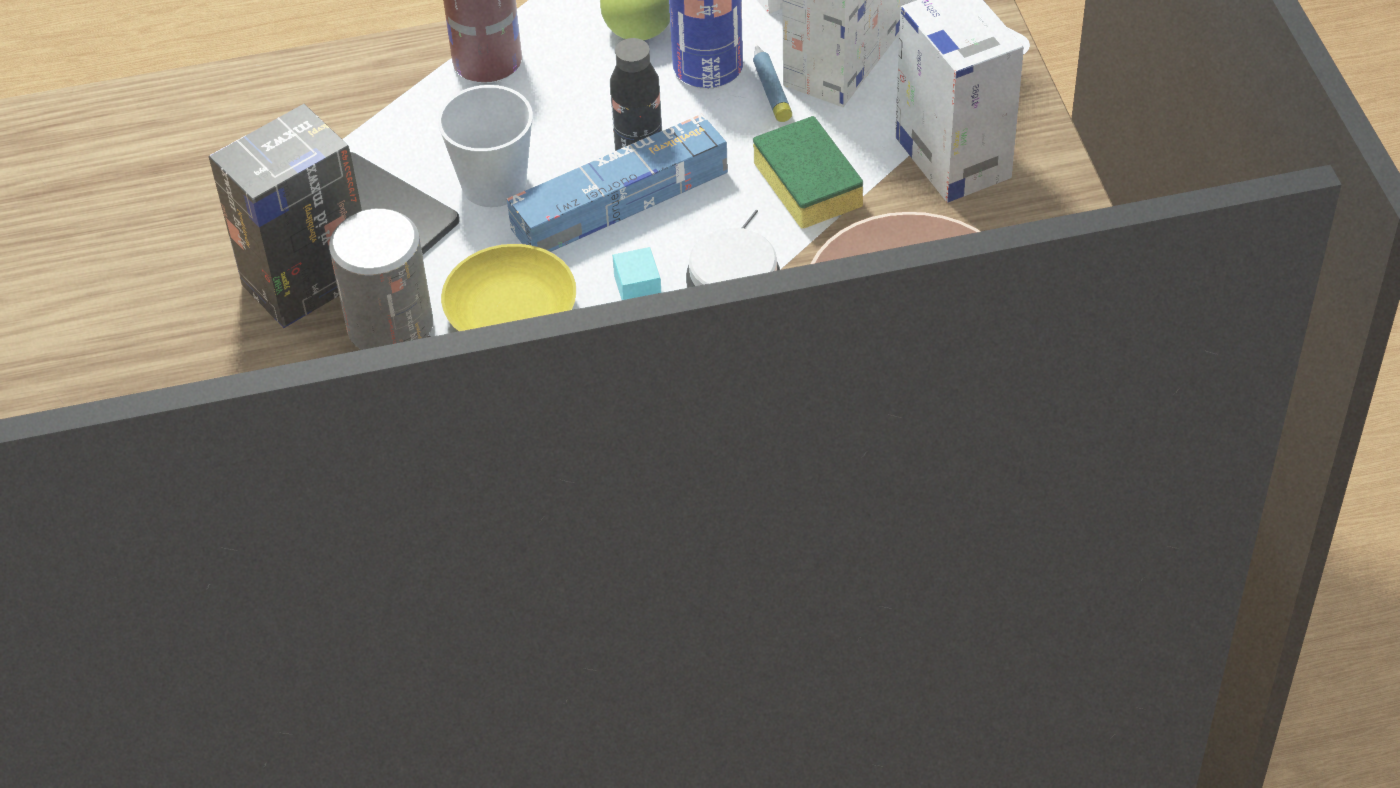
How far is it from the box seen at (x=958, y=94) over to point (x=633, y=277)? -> Approx. 0.32 meters.
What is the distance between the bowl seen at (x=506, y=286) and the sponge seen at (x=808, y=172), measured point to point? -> Approx. 0.28 meters.
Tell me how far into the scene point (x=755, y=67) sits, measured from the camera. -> Approx. 2.27 meters.
